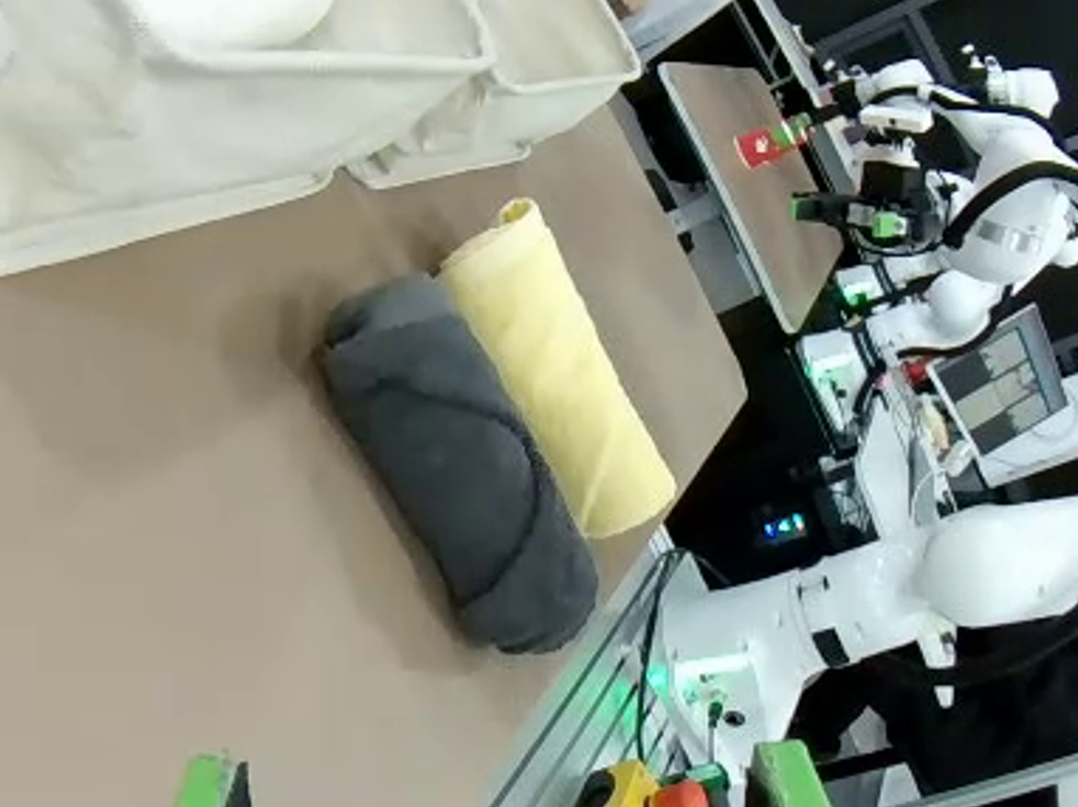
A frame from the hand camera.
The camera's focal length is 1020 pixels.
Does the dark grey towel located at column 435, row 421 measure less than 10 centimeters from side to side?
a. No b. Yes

b. Yes

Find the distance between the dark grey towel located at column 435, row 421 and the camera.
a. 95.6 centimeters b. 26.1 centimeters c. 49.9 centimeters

c. 49.9 centimeters

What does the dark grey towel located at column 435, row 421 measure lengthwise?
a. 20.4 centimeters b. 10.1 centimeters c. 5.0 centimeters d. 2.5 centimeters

a. 20.4 centimeters

